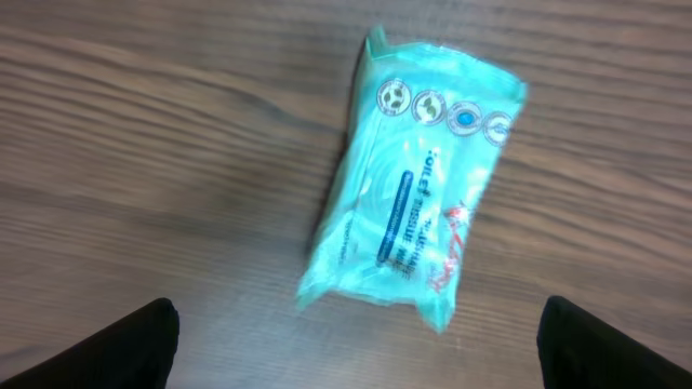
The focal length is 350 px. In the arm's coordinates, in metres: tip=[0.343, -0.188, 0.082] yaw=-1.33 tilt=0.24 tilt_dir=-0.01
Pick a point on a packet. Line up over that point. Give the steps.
Packet: pixel (438, 103)
Going straight down, the gripper lands at: (337, 240)
Error right in the picture ≈ 0.042 m
Error up in the picture ≈ 0.060 m
Picture right, in the arm's axes = (cos(yaw), sin(yaw)) = (cos(-1.33), sin(-1.33)) = (0.238, -0.971)
Picture up, in the arm's axes = (-sin(yaw), cos(yaw)) = (0.971, 0.238)
Move = error right × picture right + error up × picture up = 0.042 × (0.238, -0.971) + 0.060 × (0.971, 0.238) = (0.068, -0.027) m
New position = tip + move = (0.343, -0.188) + (0.068, -0.027) = (0.411, -0.215) m
Length of the move = √(0.068² + (-0.027)²) = 0.073 m
Lined up before moving (within 0.02 m)? 0.073 ≥ 0.02, so no
